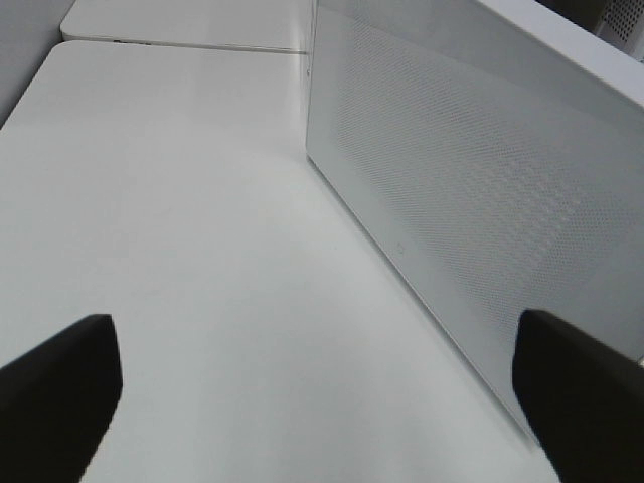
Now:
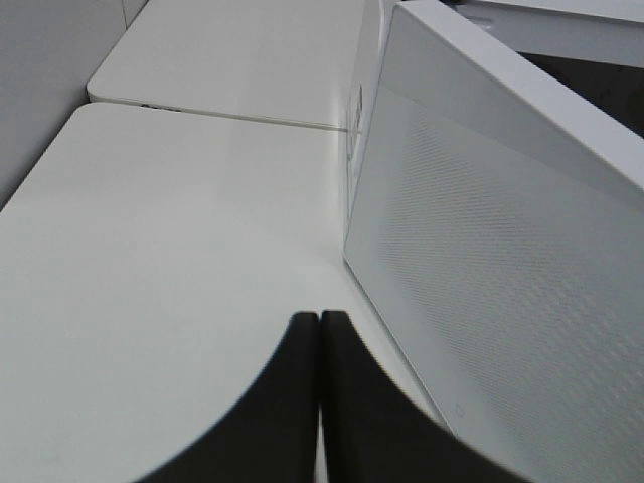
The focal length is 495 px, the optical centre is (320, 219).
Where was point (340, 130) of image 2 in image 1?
[300, 53]
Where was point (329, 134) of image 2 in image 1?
[290, 57]
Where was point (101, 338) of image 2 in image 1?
[100, 227]
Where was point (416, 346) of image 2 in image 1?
[368, 213]
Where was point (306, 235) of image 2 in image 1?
[273, 141]
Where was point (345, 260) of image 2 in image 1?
[308, 156]
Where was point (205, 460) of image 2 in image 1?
on the gripper
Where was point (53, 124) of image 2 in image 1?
[34, 61]
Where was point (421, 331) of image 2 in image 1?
[370, 196]
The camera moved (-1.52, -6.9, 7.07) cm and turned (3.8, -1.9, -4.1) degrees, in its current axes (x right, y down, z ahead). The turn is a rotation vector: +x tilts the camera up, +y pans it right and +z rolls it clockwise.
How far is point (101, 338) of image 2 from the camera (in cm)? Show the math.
Match in image 1: (100, 227)
Lens distortion: small
With the camera's turn undone = (100, 227) rotated by (-3.8, 1.9, 4.1) degrees = (118, 245)
Parallax in y = 245 − 338 = -93 px
Pixels from centre = 245 − 219 = 26 px
Depth = (focal length × move down − pixels from centre × move ahead) / parallax = (495 × (-6.9) − 26 × 7.07) / (-93) = (-3415.5 − 183.82) / (-93) = -3599.32 / (-93) = 38.7 cm
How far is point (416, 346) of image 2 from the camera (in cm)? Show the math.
Match in image 1: (368, 213)
Lens distortion: small
With the camera's turn undone = (368, 213) rotated by (-3.8, 1.9, 4.1) degrees = (384, 250)
Parallax in y = 250 − 346 = -96 px
Pixels from centre = 250 − 219 = 31 px
Depth = (focal length × move down − pixels from centre × move ahead) / parallax = (495 × (-6.9) − 31 × 7.07) / (-96) = (-3415.5 − 219.17) / (-96) = -3634.67 / (-96) = 37.9 cm
